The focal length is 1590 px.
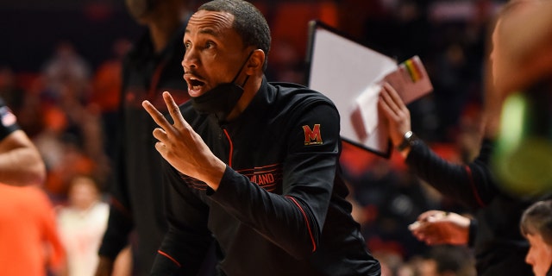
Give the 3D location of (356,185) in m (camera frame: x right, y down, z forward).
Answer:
(0.93, 0.54, 18.41)

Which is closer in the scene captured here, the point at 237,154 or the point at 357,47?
the point at 237,154

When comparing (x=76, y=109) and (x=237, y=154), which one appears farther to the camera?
(x=76, y=109)

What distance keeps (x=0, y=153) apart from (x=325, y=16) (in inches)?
585

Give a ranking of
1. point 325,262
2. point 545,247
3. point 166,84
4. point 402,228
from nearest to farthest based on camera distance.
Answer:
point 325,262 < point 545,247 < point 166,84 < point 402,228

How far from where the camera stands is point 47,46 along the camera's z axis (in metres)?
26.4

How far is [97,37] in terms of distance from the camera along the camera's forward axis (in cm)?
2625

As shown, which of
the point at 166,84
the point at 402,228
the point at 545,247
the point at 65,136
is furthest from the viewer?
the point at 65,136

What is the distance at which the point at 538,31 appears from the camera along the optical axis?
1.64 m

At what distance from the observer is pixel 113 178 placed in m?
7.87

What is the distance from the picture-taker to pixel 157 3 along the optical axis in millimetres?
7395

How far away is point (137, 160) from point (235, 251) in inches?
94.1

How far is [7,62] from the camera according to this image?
86.6 ft

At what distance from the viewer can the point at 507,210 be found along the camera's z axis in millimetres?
6719

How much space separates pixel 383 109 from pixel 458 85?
635 inches

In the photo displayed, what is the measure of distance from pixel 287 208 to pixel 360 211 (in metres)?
12.3

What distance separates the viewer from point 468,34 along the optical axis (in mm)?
23594

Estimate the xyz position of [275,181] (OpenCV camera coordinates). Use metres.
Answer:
(0.00, 0.14, 4.95)

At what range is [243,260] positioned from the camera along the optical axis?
5090 mm

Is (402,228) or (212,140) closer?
(212,140)

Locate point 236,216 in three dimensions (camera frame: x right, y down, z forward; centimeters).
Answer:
(-11, 22, 449)

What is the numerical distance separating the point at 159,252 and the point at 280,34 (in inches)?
761

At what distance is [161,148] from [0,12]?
22821 millimetres
